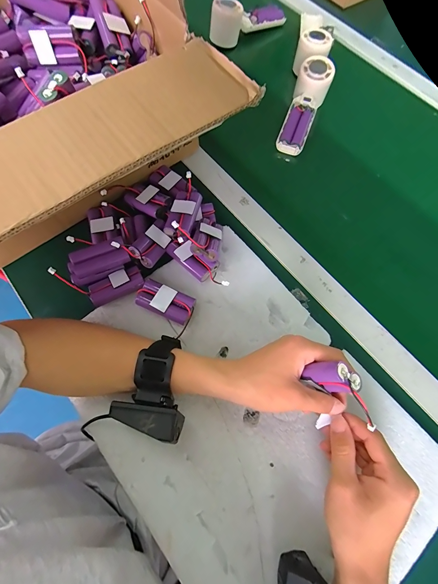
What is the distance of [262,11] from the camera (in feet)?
1.765

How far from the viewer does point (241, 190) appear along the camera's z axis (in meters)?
0.423

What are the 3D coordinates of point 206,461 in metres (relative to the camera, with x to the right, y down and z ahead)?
(-0.013, 0.178, 0.292)

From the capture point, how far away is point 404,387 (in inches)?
13.37

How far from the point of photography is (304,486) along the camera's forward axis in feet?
0.933

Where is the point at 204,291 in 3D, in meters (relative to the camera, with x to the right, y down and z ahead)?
(-0.019, 0.000, 0.355)

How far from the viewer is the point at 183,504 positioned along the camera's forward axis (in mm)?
276

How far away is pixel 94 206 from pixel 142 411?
0.908 feet

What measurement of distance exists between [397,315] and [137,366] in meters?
0.550

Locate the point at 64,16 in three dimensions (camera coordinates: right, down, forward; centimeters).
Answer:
(-19.8, -35.3, 35.5)

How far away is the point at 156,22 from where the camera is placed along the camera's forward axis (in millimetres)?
332

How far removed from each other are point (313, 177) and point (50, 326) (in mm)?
576

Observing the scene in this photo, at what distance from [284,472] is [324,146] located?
0.585 m

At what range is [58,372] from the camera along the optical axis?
268 mm

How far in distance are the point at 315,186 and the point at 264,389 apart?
0.517m

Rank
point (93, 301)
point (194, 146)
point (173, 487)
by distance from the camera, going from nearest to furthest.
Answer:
point (173, 487)
point (93, 301)
point (194, 146)

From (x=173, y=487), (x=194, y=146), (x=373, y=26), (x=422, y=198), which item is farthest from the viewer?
(x=373, y=26)

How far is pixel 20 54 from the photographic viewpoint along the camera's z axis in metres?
0.341

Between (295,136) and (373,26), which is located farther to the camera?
(373,26)

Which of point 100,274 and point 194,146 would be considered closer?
point 100,274

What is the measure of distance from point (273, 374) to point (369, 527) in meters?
0.134

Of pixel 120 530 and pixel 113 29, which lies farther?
pixel 113 29

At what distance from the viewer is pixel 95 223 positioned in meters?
0.377
